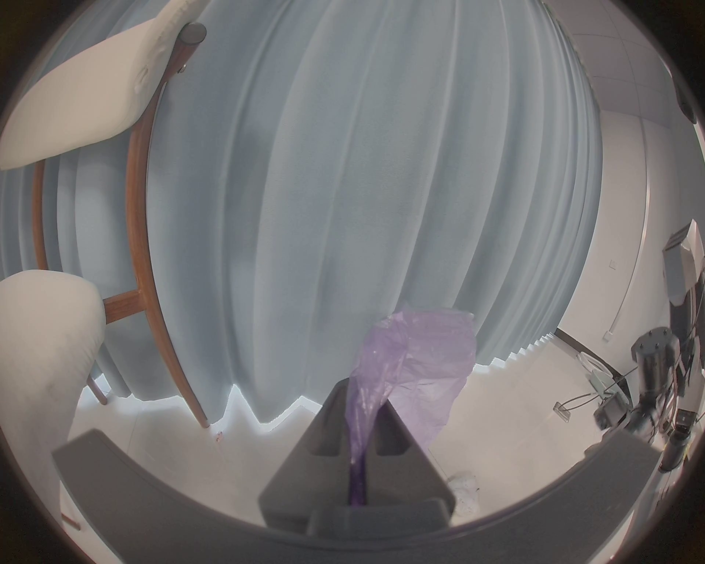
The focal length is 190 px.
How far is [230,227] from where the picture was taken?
0.284 m

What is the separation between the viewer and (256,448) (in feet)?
1.120

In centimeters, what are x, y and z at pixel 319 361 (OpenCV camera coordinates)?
(-8.0, 18.9, 43.5)

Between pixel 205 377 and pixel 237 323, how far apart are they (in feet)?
0.473

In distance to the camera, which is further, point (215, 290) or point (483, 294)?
point (483, 294)

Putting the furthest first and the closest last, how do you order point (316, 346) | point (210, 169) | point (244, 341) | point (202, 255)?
point (316, 346)
point (244, 341)
point (202, 255)
point (210, 169)

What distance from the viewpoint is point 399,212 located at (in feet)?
0.913

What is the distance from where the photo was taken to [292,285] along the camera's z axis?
1.023ft

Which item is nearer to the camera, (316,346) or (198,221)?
(198,221)

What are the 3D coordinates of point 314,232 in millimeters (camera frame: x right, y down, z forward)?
(-65, -83, 309)

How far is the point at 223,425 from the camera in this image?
362 millimetres

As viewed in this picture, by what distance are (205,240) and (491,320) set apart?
34.48 inches

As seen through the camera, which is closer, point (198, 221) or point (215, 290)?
point (198, 221)

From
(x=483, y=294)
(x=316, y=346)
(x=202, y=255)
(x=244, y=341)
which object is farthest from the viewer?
(x=483, y=294)

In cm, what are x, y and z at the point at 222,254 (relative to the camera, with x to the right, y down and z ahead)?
(-25.1, -5.5, 32.1)

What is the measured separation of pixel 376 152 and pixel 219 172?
0.873 ft

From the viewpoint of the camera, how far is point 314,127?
0.214m

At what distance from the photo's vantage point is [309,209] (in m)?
0.278

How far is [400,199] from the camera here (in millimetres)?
272

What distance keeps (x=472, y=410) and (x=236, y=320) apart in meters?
0.839

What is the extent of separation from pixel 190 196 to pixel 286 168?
0.510 feet

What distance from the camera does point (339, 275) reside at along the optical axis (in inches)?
13.97

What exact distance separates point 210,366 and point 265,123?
0.460m
